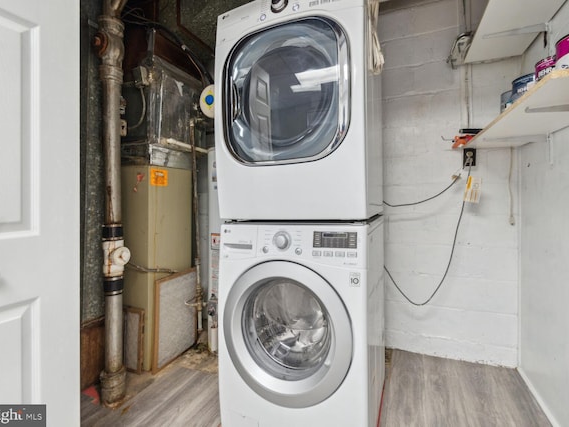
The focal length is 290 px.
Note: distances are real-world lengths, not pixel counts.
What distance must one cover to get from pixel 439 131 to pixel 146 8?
87.6 inches

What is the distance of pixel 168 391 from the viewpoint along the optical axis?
1.63 m

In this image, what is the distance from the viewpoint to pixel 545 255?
136 cm

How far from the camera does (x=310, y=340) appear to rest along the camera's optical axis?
4.21 ft

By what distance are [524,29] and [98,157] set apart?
2.39 metres

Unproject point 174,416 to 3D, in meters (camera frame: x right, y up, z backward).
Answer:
(-0.54, -1.00, -1.44)

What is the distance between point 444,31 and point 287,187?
5.14 ft

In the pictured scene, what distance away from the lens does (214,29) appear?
6.85 feet

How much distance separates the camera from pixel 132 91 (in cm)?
193

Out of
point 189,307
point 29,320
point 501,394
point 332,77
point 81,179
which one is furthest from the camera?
point 189,307

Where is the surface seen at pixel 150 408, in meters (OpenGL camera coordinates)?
(-0.68, -1.00, -1.51)

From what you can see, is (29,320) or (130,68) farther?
(130,68)

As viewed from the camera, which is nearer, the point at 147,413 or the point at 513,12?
the point at 513,12

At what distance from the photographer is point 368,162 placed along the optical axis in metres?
1.11

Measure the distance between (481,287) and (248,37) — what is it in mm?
1914

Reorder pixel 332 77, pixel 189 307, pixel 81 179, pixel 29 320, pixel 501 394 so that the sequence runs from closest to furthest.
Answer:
pixel 29 320
pixel 332 77
pixel 501 394
pixel 81 179
pixel 189 307

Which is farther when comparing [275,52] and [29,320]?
[275,52]

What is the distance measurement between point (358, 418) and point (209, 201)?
63.9 inches

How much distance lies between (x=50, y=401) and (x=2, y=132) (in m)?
0.84

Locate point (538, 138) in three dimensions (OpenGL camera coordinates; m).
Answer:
(1.25, 0.37, -1.37)

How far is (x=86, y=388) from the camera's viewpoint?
66.8 inches

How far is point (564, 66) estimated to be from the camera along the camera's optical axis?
794mm

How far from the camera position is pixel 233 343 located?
48.0 inches
